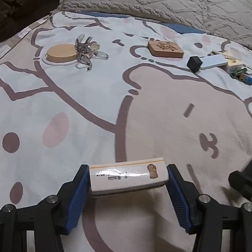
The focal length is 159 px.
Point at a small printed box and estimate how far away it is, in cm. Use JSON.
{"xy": [128, 176], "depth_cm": 10.0}
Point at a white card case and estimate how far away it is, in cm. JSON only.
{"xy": [215, 61], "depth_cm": 30.1}
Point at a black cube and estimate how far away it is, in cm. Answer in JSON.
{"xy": [195, 62], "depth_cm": 28.1}
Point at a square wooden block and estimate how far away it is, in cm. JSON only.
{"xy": [166, 49], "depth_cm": 31.8}
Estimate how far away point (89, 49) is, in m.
0.282
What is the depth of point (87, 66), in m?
0.254
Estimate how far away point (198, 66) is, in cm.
28.1
